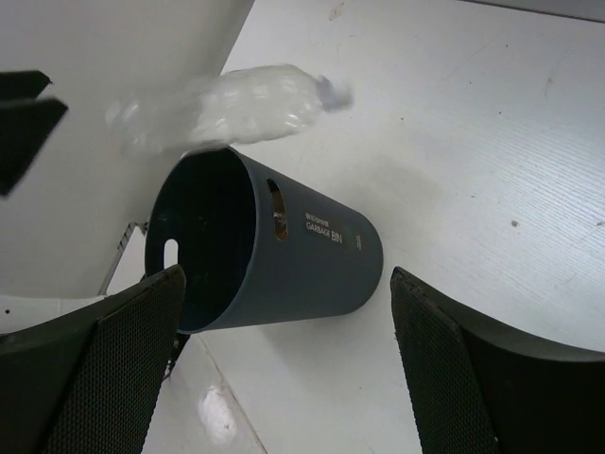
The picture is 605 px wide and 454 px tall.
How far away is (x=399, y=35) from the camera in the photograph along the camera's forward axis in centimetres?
54.1

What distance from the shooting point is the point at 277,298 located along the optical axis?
35.1 centimetres

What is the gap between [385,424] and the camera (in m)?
0.46

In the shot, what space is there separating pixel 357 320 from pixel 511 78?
354 millimetres

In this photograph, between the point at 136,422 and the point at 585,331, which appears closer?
the point at 136,422

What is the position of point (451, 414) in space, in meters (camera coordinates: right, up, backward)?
(0.035, -0.043, -0.087)

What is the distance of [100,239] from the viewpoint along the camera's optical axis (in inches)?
38.92

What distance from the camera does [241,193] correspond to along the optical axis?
476 mm

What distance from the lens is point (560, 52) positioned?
400 millimetres

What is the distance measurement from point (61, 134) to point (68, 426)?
0.89 metres

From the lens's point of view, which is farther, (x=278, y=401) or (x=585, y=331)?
(x=278, y=401)

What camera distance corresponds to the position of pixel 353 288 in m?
0.45

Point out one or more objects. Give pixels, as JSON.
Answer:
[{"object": "clear bottle", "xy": [228, 108]}]

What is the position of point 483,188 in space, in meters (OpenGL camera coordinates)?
(0.211, 0.051, -0.429)

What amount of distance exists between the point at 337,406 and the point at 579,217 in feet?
1.21

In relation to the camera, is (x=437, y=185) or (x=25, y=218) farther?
(x=25, y=218)

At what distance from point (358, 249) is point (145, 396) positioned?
354mm

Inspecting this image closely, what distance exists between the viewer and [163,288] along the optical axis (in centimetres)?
12.6
